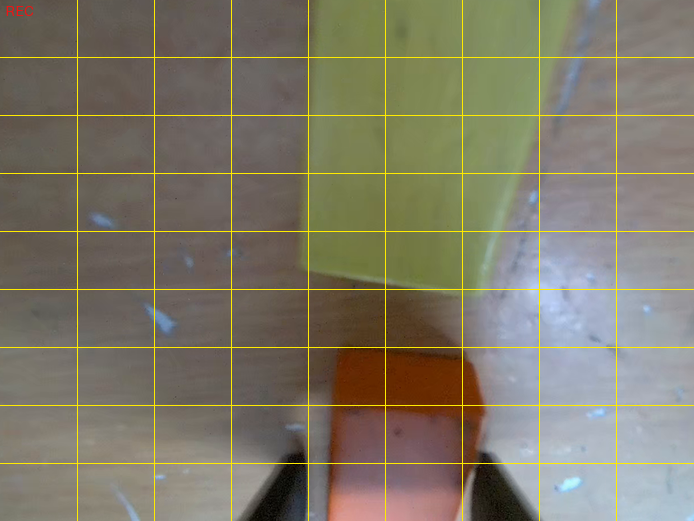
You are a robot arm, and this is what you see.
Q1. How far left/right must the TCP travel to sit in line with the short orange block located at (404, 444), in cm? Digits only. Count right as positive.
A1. 0.4

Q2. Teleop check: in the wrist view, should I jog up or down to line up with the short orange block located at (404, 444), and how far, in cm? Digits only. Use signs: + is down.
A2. -2.5

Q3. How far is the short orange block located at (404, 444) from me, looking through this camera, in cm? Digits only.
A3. 7.3

